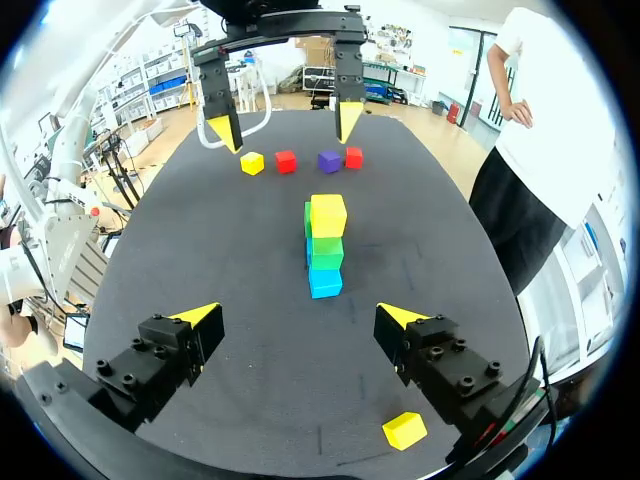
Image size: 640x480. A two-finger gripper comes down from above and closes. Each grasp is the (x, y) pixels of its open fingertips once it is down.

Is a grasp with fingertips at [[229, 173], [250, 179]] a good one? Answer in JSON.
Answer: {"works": false, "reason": "misses"}

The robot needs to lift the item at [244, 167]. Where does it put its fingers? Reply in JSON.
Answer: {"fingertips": [[240, 174], [266, 160]]}

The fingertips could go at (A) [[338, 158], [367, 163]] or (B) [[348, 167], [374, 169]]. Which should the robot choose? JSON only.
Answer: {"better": "A", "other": "slips"}

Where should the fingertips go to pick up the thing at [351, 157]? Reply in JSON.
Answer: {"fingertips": [[340, 159], [365, 162]]}

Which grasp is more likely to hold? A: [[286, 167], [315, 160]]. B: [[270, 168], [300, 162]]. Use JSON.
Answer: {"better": "B", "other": "finger_hits_object"}

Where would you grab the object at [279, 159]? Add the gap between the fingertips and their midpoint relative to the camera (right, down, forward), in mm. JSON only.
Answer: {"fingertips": [[271, 167], [299, 162]], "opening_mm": 53, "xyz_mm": [-40, -127, 377]}

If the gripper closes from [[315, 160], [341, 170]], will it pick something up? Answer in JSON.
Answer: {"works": true}

